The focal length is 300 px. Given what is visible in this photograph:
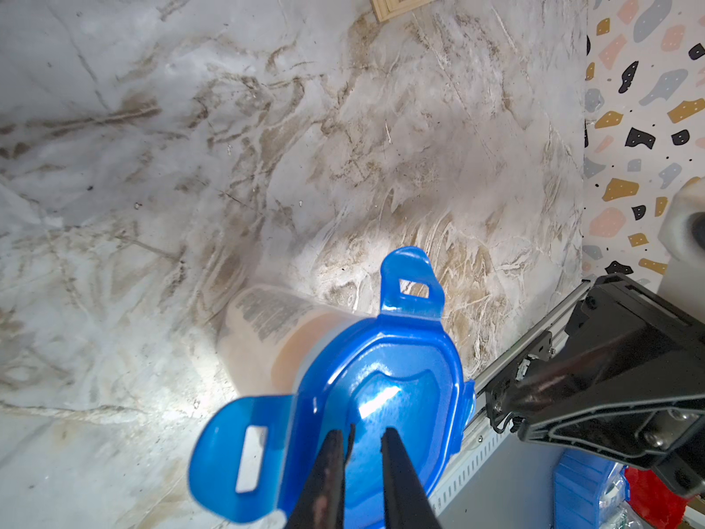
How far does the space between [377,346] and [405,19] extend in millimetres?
294

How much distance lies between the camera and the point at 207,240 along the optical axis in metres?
0.202

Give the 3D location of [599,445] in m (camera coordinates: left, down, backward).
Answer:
(-0.127, 0.087, -0.143)

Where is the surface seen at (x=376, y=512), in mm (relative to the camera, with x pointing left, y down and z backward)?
(-10, 95, -118)

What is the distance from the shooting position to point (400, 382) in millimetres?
121

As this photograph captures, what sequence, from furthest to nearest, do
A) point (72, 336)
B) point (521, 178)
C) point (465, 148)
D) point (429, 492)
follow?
point (521, 178), point (465, 148), point (72, 336), point (429, 492)

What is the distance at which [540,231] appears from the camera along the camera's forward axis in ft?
1.548

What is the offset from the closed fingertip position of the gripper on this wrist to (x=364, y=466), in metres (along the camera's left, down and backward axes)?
(-0.001, 0.021, -0.021)

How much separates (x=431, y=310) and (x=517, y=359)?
1.355ft

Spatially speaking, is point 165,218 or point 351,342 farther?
point 165,218

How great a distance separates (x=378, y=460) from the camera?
0.388 ft

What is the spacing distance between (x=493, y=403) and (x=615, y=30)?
0.618 meters

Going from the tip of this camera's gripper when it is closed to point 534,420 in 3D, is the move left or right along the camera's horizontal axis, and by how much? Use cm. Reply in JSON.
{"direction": "right", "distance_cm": 8.8}

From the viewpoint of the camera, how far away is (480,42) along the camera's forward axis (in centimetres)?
34.2

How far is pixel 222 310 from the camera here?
210mm

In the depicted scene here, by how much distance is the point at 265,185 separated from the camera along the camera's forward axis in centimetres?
22.1

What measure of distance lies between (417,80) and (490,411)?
1.364ft

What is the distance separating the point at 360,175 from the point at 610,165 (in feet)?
1.885

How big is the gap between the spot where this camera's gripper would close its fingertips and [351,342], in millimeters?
31

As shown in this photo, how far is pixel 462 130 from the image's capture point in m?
0.339

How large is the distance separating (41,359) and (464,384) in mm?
223

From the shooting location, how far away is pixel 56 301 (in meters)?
0.164

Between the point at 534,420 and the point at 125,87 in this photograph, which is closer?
the point at 534,420

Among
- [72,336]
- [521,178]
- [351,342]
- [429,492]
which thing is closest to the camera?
[351,342]

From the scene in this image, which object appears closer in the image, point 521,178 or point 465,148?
point 465,148

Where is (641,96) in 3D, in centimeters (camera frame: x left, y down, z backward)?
(-49.7, -26.9, -49.9)

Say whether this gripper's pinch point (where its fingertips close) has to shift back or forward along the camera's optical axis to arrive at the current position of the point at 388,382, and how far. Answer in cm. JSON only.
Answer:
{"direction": "forward", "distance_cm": 2.4}
